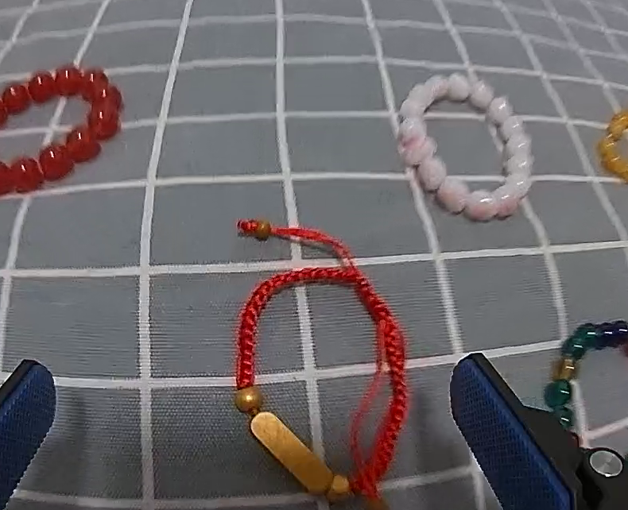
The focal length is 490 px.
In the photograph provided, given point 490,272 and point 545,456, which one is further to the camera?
point 490,272

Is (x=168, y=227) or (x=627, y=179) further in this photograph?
(x=627, y=179)

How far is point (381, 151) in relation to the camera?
0.634ft

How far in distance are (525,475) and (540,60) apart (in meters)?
0.250

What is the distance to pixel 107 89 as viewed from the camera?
0.189 meters

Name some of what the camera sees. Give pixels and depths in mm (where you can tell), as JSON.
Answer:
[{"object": "red bead bracelet", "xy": [38, 143]}, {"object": "gold bar", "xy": [293, 453], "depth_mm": 129}, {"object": "pale pink bead bracelet", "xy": [467, 154]}]

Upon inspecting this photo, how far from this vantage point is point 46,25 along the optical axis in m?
0.218

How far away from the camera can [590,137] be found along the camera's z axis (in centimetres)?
22.2

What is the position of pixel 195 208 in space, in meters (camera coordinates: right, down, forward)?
(-0.041, -0.016, 0.168)

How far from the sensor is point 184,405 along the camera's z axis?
136mm

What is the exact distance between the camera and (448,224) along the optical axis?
179 mm

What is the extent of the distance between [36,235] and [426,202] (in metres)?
0.145

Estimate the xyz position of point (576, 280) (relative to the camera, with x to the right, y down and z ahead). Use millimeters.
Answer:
(106, 11, 176)

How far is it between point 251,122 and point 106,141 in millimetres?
60

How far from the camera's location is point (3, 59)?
201 mm

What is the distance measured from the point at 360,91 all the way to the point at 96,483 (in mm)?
187

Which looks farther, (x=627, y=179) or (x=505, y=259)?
(x=627, y=179)

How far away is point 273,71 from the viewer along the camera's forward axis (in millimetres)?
212
